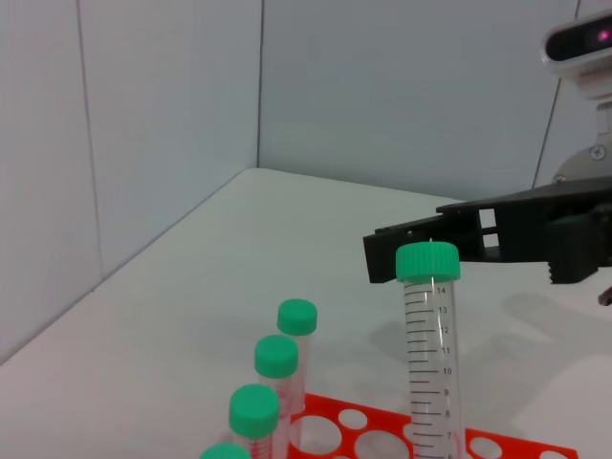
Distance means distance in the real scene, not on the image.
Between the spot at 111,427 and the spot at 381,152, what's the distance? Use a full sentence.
The actual distance between the spot at 111,427 and the spot at 381,152 is close to 51.9 centimetres.
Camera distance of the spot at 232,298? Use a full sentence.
Relative to the camera, the spot at 232,298 sits at a depth of 51.4 centimetres.
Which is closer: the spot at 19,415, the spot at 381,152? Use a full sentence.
Looking at the spot at 19,415 and the spot at 381,152, what sits nearer the lens is the spot at 19,415.
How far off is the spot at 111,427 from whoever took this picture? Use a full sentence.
Along the camera's viewing axis, the spot at 111,427 is 37.1 centimetres out.
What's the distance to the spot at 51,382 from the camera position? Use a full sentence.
The distance between the lens and the spot at 51,382 is 40.4 centimetres.
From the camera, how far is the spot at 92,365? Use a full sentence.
Along the camera's viewing axis, the spot at 92,365 is 42.1 centimetres out.
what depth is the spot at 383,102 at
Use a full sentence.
Measured from the camera, the spot at 383,102 is 74.9 centimetres away.
